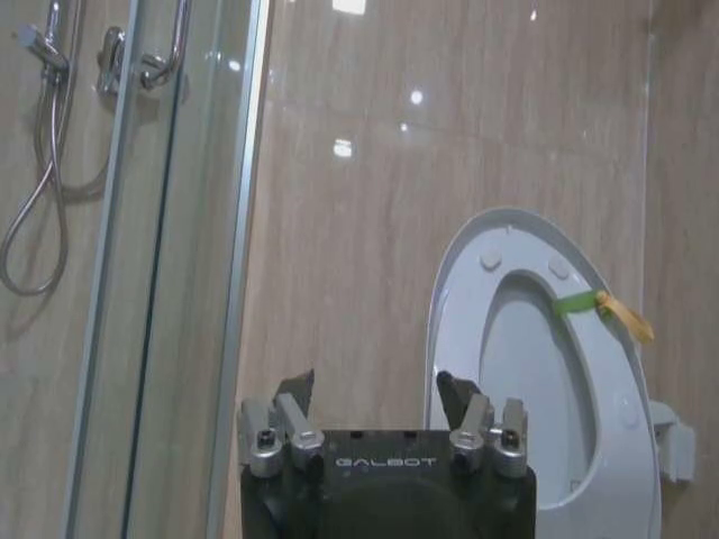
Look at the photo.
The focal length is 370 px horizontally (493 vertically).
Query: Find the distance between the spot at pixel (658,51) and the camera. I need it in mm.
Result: 1024 mm.
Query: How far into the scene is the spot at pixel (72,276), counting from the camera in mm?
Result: 901 mm.
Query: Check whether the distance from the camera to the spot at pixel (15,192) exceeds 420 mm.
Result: Yep.
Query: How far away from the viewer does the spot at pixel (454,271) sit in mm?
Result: 674 mm.
